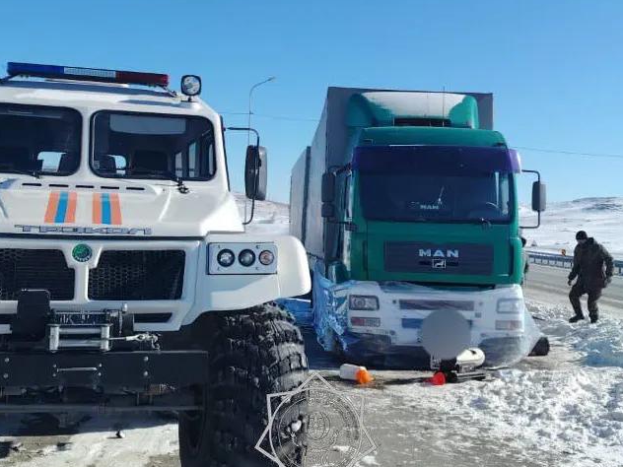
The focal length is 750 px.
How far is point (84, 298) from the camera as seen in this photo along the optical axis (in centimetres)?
430

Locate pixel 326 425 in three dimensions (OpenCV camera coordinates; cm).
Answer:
(12, 147, 582)

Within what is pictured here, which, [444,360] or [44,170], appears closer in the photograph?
[44,170]

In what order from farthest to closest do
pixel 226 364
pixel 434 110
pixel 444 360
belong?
pixel 434 110
pixel 444 360
pixel 226 364

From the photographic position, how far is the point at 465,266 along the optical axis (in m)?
9.09

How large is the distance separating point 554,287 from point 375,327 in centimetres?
1969

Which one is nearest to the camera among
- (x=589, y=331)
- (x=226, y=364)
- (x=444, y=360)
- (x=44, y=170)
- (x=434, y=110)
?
(x=226, y=364)

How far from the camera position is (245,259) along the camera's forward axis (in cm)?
443

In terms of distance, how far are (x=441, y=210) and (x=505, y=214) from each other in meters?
0.80

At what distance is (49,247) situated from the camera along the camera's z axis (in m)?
4.31

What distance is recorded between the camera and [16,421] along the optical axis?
6.81 metres

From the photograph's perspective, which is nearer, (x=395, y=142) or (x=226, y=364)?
(x=226, y=364)

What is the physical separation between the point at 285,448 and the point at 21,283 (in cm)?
179

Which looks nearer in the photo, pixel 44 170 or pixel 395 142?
pixel 44 170

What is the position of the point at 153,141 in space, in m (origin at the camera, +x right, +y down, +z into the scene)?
(-1.23, -0.72, 5.82)

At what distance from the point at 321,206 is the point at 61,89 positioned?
5134 millimetres

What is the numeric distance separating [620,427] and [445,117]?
17.1 feet

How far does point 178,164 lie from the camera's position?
582cm

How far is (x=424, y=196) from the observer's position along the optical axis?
9.45 metres

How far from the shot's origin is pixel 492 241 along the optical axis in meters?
9.12

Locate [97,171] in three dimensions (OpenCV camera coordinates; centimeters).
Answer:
(-158, -46, 552)

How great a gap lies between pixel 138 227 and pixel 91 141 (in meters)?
1.47

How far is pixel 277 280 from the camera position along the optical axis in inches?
176
